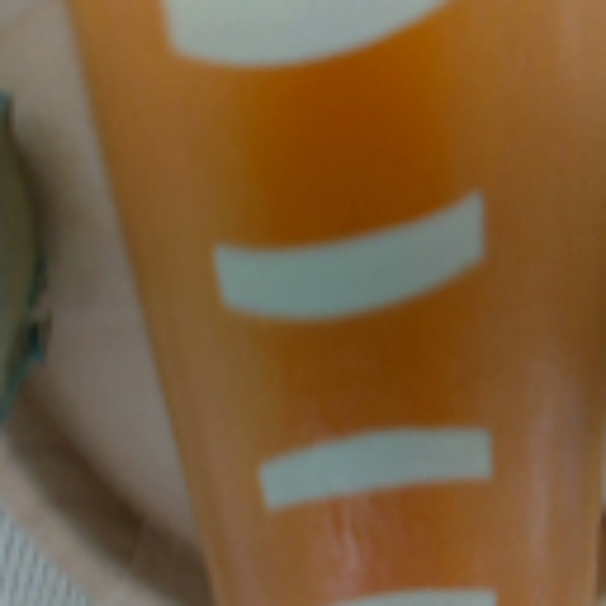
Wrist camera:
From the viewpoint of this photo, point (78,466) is 8.4 cm away.
